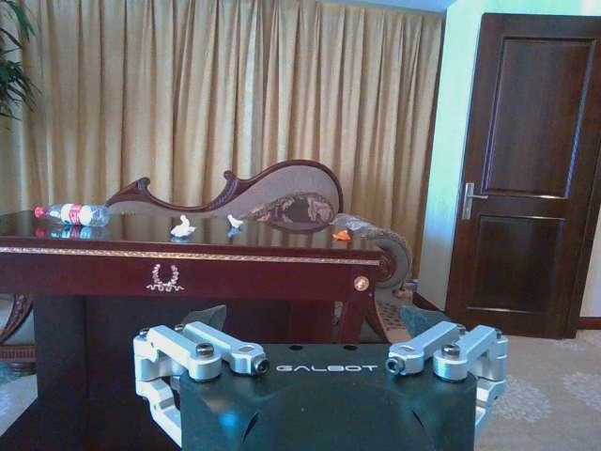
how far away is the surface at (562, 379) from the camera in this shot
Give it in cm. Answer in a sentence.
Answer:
Relative to the camera, the surface at (562, 379) sits at a depth of 197.2 centimetres.
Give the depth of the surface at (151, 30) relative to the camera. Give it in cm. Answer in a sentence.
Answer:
Relative to the camera, the surface at (151, 30) sits at a depth of 282.7 centimetres.
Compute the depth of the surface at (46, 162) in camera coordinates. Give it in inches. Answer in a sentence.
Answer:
Seen from the camera, the surface at (46, 162) lies at a depth of 112.2 inches.
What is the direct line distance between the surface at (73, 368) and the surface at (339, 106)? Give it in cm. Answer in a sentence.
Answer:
The estimated distance from the surface at (339, 106) to the surface at (73, 368) is 265.7 centimetres.
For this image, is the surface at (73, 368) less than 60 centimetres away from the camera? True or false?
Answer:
False
